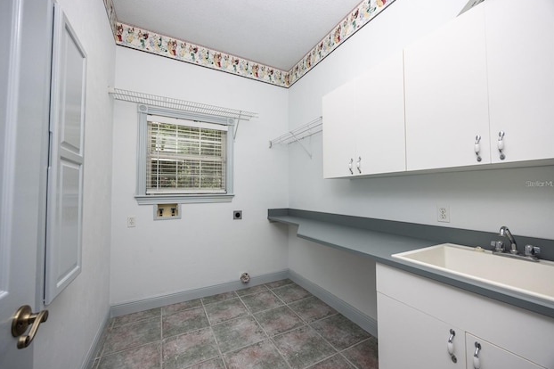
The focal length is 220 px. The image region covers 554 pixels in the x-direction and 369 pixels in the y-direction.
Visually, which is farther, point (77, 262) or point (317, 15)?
point (317, 15)

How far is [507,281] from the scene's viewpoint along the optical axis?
1.13 metres

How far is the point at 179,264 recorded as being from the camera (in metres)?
2.45

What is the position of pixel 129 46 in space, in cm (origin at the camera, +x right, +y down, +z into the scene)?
(-155, -144, 227)

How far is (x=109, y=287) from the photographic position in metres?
2.13

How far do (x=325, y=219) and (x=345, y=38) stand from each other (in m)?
1.91

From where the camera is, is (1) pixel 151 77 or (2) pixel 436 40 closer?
(2) pixel 436 40

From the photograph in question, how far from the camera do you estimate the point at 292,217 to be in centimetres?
300

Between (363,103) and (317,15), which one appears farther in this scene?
(317,15)

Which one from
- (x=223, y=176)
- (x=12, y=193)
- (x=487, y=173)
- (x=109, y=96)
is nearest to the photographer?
(x=12, y=193)

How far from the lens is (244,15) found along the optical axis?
215cm

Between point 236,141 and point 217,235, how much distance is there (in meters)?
1.21

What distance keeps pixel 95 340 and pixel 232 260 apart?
1.38 metres

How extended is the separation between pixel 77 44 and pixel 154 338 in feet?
7.08

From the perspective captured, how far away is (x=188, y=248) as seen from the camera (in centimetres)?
250

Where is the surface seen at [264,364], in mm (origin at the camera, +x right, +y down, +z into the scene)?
(-88, 1291, 1569)

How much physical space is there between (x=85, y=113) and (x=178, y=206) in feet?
4.31

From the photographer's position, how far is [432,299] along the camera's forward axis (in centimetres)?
102

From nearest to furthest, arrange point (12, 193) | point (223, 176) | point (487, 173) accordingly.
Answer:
point (12, 193), point (487, 173), point (223, 176)

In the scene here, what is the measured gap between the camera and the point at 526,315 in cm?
76

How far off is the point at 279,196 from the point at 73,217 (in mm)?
2283

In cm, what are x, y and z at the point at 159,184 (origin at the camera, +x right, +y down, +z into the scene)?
(-130, 0, 240)

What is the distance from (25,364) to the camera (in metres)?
0.59
